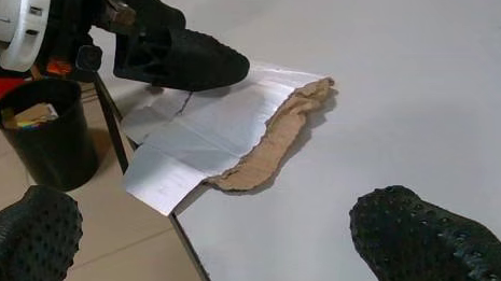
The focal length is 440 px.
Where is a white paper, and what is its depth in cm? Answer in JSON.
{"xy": [191, 135], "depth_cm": 23.0}
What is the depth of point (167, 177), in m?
0.213
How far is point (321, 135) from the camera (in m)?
0.220
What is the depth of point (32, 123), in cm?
107.3
